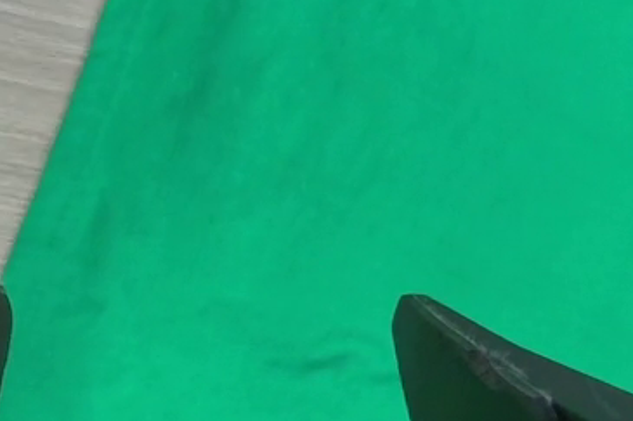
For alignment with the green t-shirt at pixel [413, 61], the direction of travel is right.
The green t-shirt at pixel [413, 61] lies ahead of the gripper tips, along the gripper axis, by 18.5 cm.
